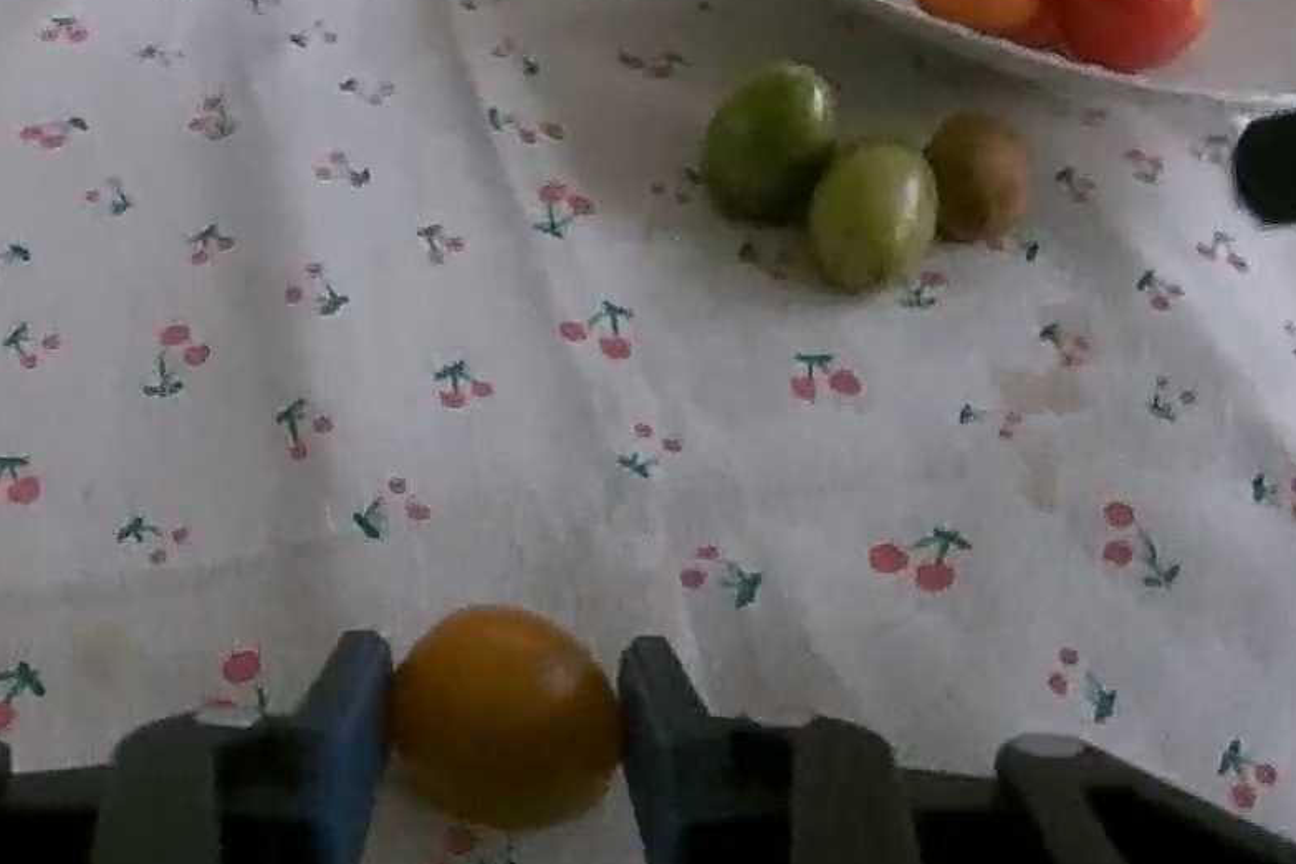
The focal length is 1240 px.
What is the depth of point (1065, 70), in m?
0.24
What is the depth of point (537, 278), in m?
0.25
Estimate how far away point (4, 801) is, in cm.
8.9
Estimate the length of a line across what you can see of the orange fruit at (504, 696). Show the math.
True size ≈ 2.8 cm
Edges: (504, 606), (504, 828)
Size in pixels = 828 - 606 = 222 px
